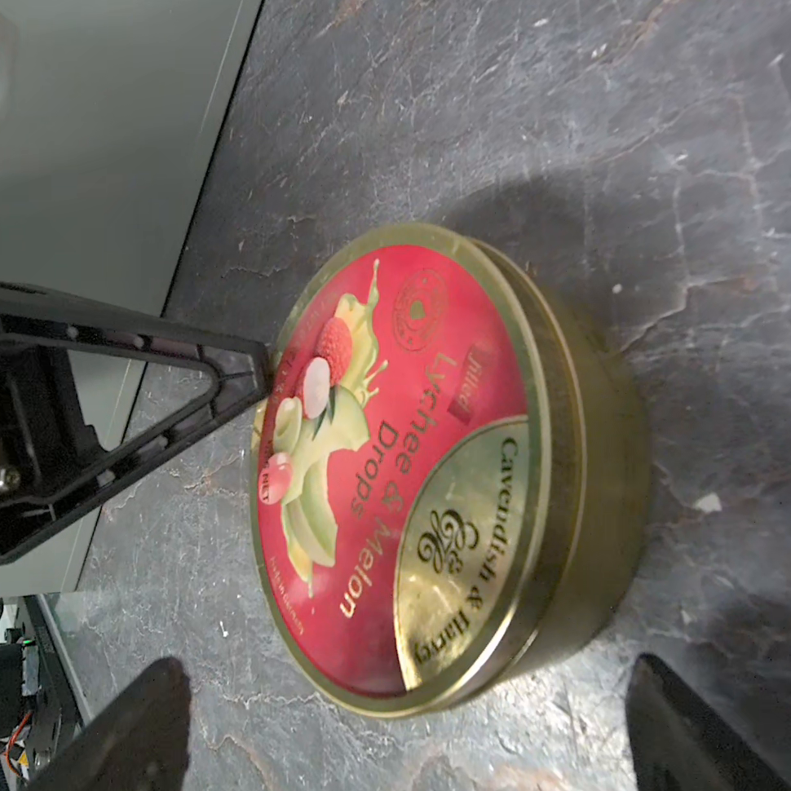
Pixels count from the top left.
Is the gold tin at (449, 521) left or right of the gripper, and by how much? (in centimetres) Return JSON. Use signs: + is right.
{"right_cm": 0.9}

What's the forward offset of the gold tin at (449, 521) from the fingertips along the tool axis? (in centimetres) Return JSON.
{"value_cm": 1.7}

How far should the fingers shift up or down, in the wrist frame, to be in line with the gold tin at (449, 521)? (in centimetres) Return JSON. Positive means down.
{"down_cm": -2.1}

